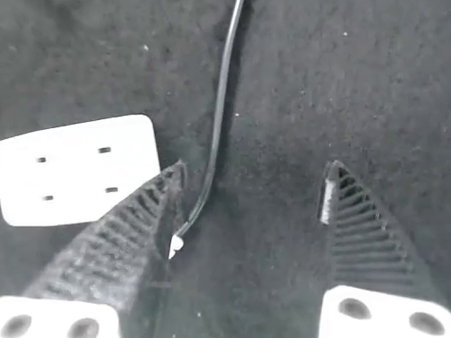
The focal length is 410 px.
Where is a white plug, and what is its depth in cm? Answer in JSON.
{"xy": [62, 175], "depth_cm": 13.4}
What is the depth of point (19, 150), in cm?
13.7
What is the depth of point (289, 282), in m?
0.13
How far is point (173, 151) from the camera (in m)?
0.14
